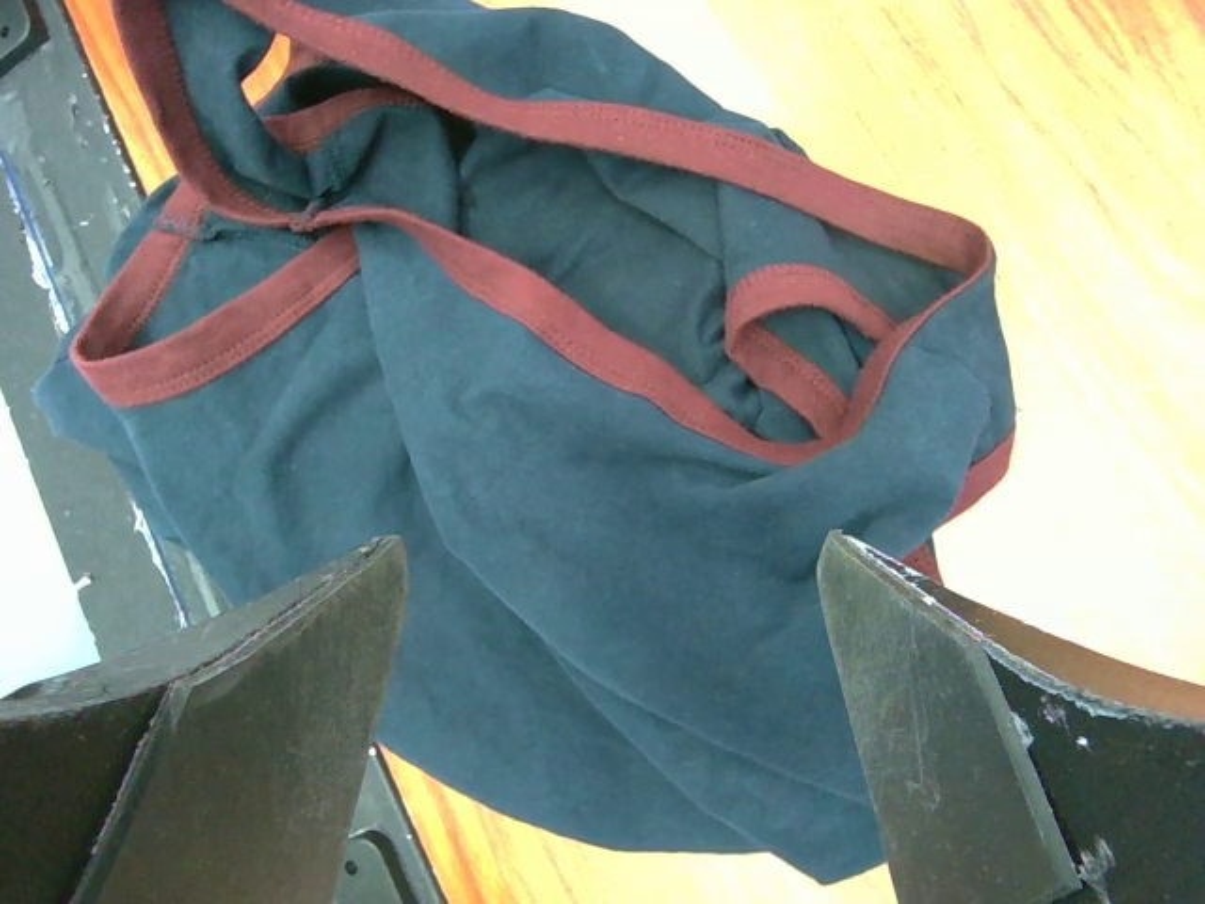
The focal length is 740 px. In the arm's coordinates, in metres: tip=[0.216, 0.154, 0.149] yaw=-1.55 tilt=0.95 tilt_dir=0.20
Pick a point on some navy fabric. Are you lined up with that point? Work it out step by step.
Navy fabric: pixel (616, 677)
Spot straight below the gripper: (675, 535)
Error right in the picture ~ -0.017 m
Error up in the picture ~ -0.044 m
Picture right, in the arm's axes = (cos(yaw), sin(yaw)) = (cos(-1.55), sin(-1.55)) = (0.021, -1.000)
Picture up, in the arm's axes = (-sin(yaw), cos(yaw)) = (1.000, 0.021)
Move = error right * picture right + error up * picture up = -0.017 * (0.021, -1.000) + (-0.044) * (1.000, 0.021) = (-0.044, 0.016) m
Goal = tip + move = (0.216, 0.154) + (-0.044, 0.016) = (0.172, 0.170) m
Length of the move = sqrt((-0.044)**2 + 0.016**2) = 0.047 m
Lined up (within 0.02 m)? 0.047 >= 0.02, so no
